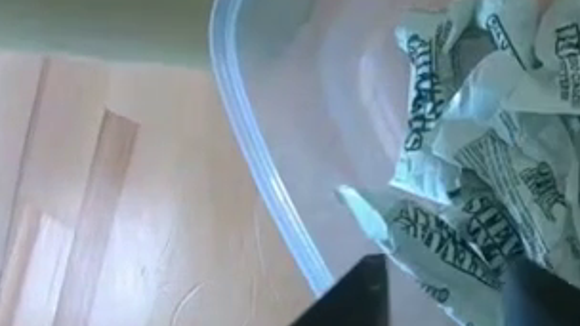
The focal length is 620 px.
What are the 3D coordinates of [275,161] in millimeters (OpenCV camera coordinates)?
(-4, -1, 195)

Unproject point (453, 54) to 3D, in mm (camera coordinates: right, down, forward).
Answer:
(40, -27, 148)

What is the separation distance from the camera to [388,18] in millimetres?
178

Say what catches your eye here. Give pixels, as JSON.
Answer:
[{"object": "clear plastic bin", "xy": [252, 113]}]

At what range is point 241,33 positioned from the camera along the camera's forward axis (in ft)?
0.527

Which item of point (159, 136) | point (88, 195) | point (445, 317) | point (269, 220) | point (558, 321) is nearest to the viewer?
point (558, 321)

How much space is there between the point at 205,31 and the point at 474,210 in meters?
0.089

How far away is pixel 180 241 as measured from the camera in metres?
0.230

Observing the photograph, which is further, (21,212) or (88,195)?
(21,212)

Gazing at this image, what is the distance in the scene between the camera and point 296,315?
0.642 ft

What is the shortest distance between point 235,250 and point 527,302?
13.9 centimetres

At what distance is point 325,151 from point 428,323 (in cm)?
5.8

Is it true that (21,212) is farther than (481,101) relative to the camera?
Yes

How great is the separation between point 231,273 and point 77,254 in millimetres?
86

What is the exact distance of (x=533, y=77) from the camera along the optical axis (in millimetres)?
125

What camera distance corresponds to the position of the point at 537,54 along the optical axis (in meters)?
0.131

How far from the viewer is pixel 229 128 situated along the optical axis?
21.8 centimetres

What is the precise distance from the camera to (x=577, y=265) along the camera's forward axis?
117 millimetres
